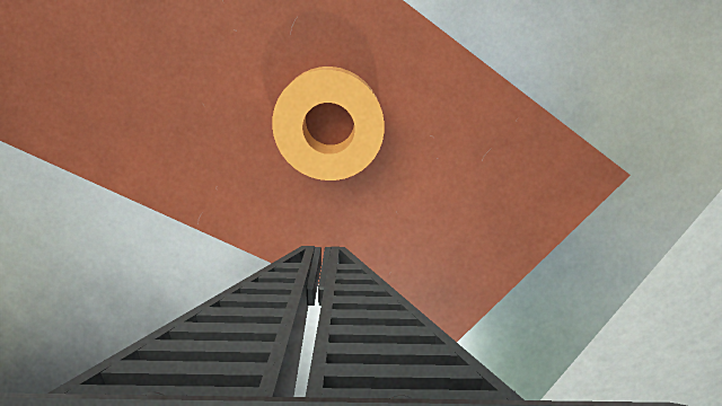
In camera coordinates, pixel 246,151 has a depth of 9.2in.
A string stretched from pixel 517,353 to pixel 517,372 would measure 1.2in.
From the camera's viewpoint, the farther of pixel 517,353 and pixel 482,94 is pixel 517,353.
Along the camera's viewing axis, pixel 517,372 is 13.8in out.
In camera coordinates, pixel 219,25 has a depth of 7.8in.
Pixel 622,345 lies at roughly 61.1in from the camera.
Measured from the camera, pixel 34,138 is 8.8in away.
